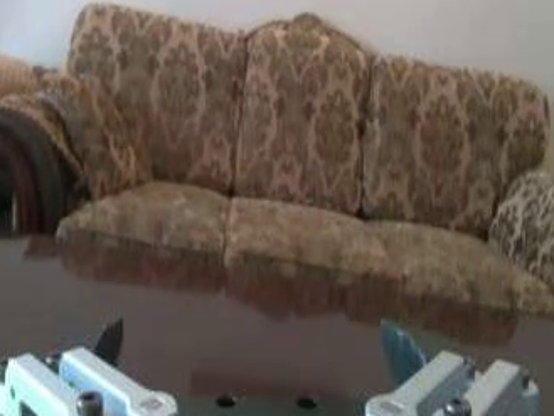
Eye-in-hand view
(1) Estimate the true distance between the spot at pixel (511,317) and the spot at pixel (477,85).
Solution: 1.153 meters.
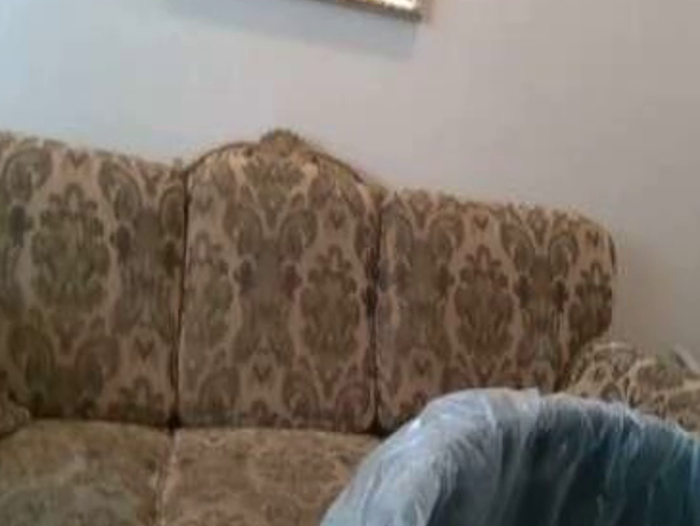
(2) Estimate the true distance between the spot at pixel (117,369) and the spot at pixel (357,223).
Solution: 0.704 meters.
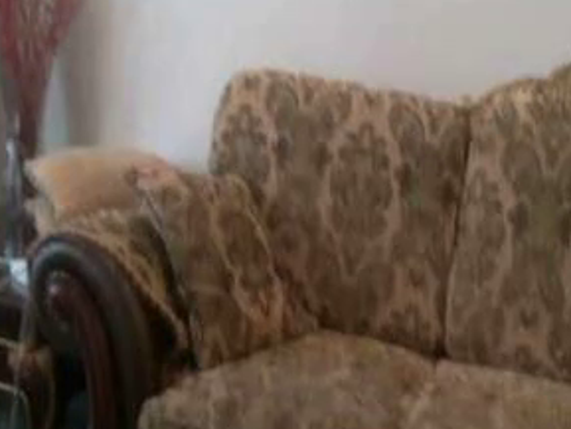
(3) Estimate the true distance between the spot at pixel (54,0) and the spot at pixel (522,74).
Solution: 1.635 meters.
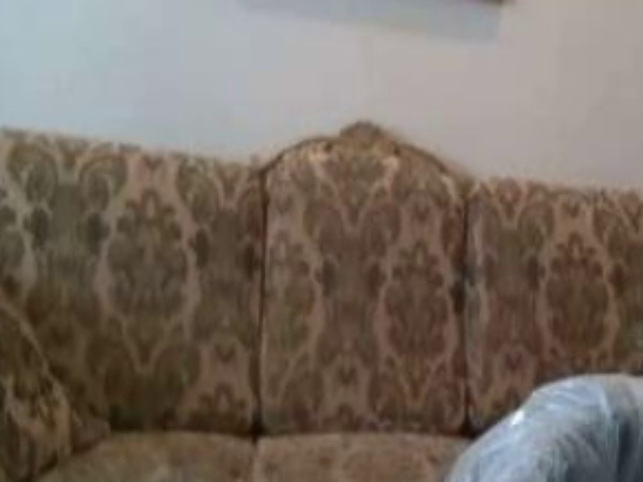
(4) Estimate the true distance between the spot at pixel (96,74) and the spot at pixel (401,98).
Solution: 0.848 meters.
